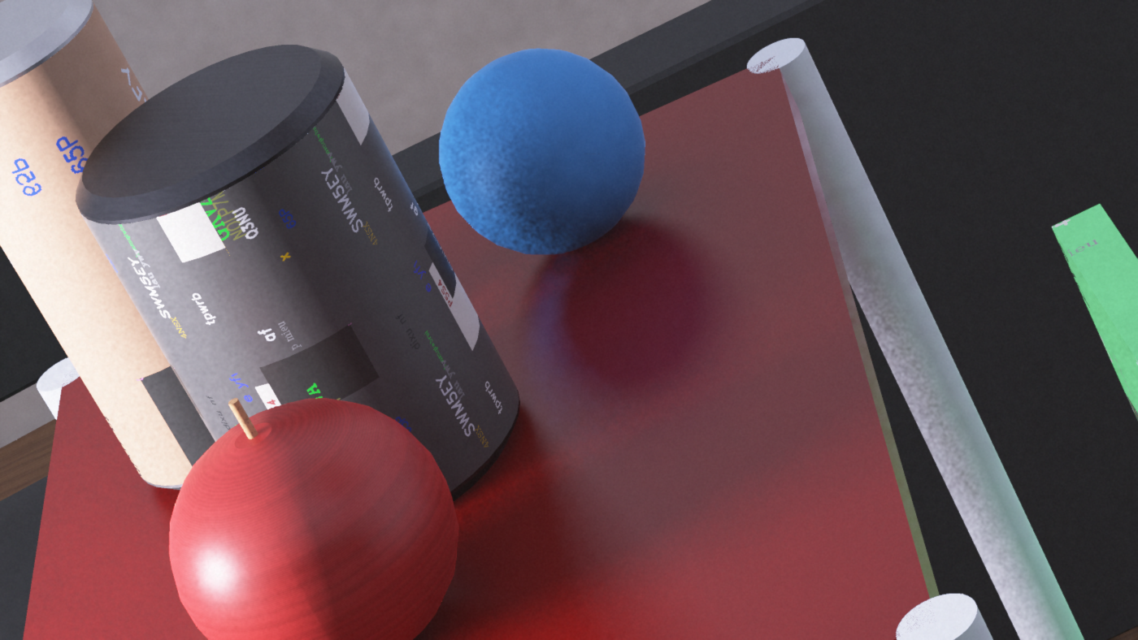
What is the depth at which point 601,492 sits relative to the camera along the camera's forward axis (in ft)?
2.789

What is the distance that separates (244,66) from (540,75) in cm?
9.7

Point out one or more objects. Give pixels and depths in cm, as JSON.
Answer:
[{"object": "can", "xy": [293, 257], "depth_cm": 83.8}]

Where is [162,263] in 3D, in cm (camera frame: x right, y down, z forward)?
(-9.8, -1.4, 84.1)

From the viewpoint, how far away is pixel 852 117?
2.506m

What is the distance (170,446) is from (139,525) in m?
0.025

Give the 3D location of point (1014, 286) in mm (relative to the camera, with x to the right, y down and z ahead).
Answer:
(329, -25, 2581)

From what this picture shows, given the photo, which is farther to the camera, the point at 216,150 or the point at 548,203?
the point at 548,203

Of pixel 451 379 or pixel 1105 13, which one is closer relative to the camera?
pixel 451 379

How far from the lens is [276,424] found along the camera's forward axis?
81.1 centimetres

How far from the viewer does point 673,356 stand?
892mm

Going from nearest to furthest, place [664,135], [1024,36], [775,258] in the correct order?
[775,258]
[664,135]
[1024,36]

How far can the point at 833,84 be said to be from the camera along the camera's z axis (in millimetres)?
2493

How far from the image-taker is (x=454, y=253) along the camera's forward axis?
1.001m

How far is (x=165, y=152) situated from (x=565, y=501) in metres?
0.129

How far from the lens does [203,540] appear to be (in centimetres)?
80.1

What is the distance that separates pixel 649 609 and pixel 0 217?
221mm

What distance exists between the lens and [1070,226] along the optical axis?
1.312 m
